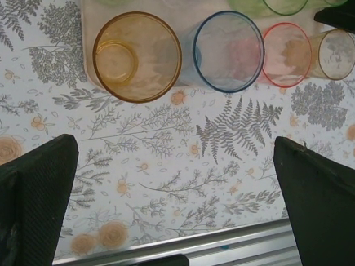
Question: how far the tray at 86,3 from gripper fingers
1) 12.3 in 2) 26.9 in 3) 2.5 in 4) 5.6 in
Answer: 1

